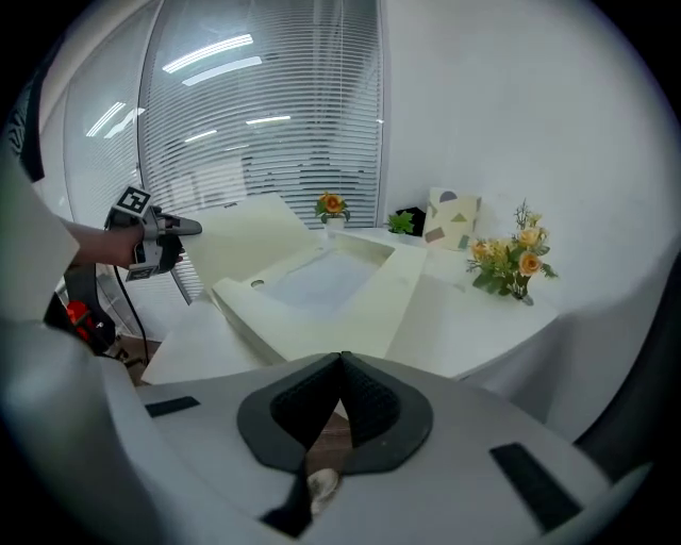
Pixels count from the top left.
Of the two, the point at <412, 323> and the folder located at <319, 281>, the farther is the folder located at <319, 281>.
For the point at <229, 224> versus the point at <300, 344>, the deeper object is the point at <229, 224>.
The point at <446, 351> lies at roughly 17.0cm from the camera.
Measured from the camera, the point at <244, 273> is 30.0cm away.
